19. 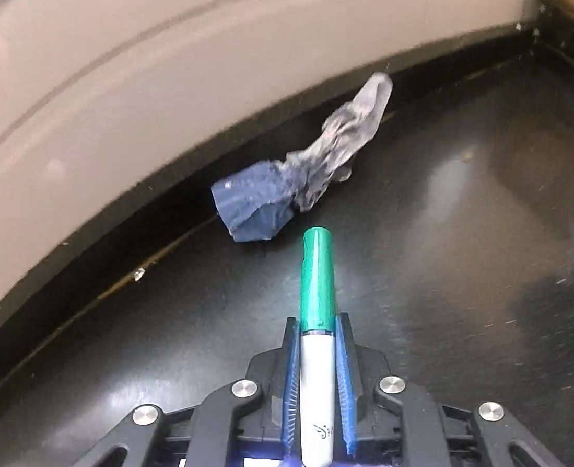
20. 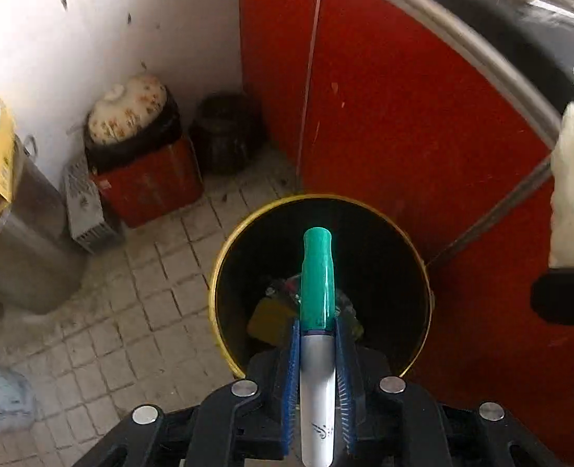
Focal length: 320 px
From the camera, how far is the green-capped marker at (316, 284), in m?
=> About 0.127 meters
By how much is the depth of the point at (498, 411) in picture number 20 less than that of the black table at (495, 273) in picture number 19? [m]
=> 0.091 meters
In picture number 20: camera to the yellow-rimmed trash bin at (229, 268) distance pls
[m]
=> About 0.373 meters
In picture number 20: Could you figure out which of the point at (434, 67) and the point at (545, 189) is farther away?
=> The point at (434, 67)
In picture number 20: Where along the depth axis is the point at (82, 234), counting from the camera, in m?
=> About 0.745 meters
